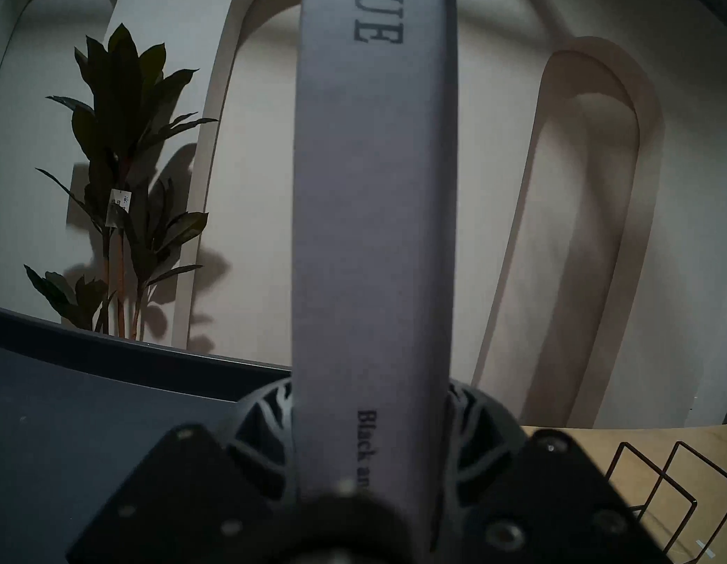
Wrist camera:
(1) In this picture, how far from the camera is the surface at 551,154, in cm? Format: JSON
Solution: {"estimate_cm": 157.5}
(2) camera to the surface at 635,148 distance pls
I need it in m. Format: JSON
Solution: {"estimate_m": 1.624}
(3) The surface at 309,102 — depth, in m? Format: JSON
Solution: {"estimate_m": 0.076}
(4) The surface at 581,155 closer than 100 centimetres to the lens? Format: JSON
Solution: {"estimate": false}
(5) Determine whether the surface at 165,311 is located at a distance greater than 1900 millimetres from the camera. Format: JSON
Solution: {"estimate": false}
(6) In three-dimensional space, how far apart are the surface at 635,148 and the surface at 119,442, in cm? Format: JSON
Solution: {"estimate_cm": 235.5}
